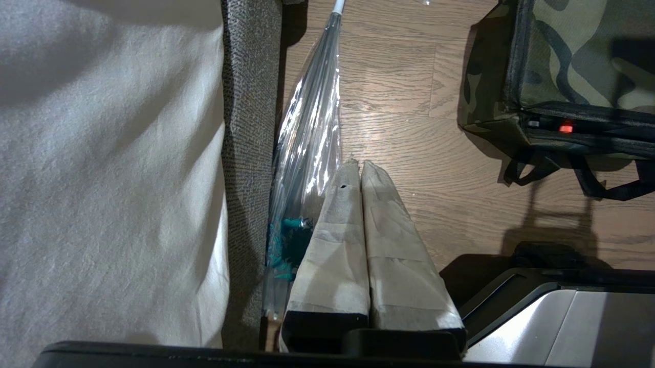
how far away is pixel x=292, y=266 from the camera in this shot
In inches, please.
20.7 in
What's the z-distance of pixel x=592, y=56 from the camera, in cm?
41.9 cm
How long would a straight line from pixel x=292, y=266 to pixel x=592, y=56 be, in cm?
50.2 cm
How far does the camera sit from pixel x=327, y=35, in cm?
58.2 cm
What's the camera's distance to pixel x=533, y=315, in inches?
14.1 in
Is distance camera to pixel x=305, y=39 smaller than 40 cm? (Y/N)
N
